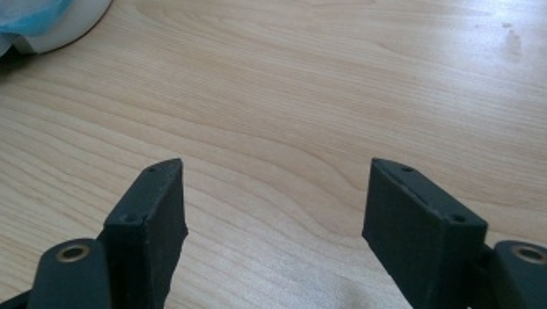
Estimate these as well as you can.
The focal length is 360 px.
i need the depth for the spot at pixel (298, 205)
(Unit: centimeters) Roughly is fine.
16 centimeters
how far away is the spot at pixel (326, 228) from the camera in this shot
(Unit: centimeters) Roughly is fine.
15 centimeters
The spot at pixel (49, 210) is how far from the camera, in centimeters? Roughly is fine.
17 centimeters
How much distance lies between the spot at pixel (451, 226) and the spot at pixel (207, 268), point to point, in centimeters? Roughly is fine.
10 centimeters
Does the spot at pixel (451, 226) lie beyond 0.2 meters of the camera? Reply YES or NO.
NO
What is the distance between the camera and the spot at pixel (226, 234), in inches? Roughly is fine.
6 inches
